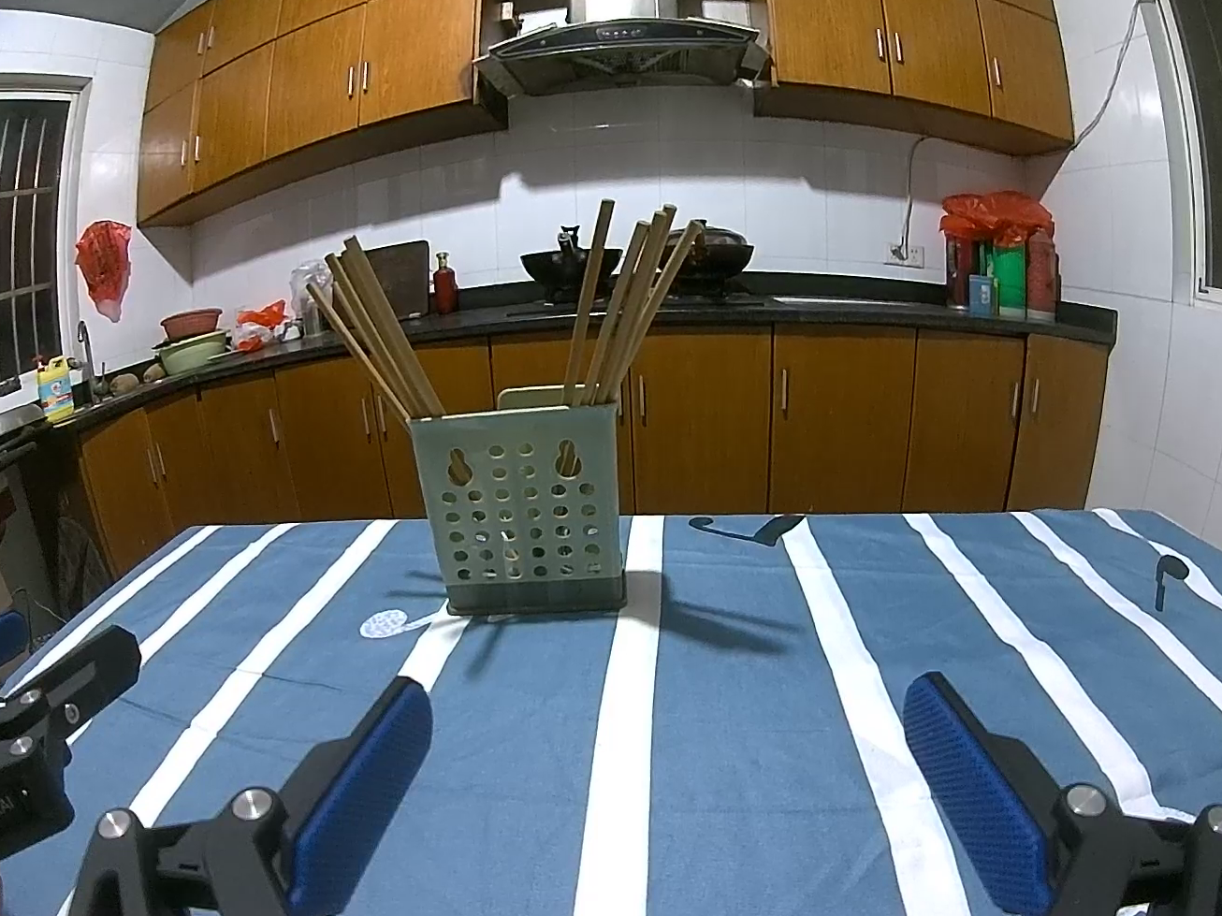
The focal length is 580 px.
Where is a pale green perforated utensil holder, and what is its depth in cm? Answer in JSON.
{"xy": [519, 481], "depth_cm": 35.7}
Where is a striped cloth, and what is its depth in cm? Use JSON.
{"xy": [670, 881], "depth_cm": 20.3}
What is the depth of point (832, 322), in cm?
145.4
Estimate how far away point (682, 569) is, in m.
0.455
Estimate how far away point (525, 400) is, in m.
0.392
